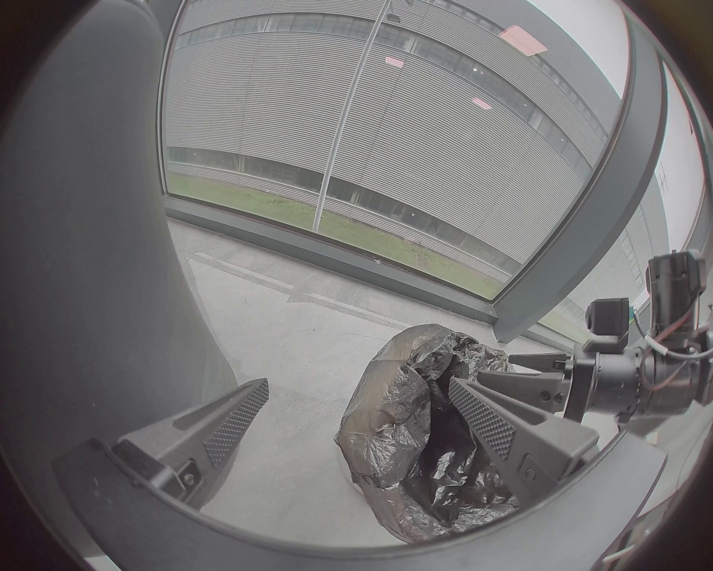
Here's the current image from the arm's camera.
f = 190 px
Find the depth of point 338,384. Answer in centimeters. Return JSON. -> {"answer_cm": 36.6}
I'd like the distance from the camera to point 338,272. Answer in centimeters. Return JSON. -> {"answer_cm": 58.5}
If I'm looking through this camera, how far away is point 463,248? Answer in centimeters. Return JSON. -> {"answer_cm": 56.5}
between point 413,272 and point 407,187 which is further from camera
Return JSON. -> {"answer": "point 413,272"}
